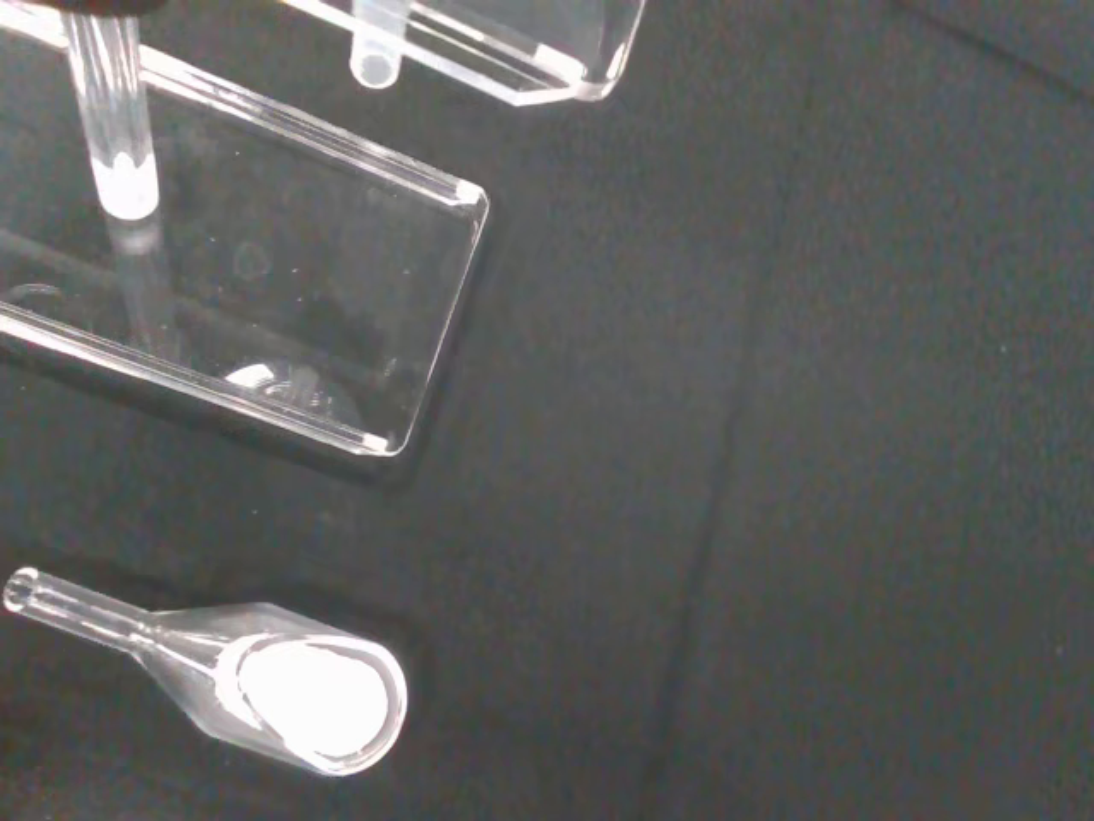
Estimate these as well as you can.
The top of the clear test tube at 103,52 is 9cm above the work surface.
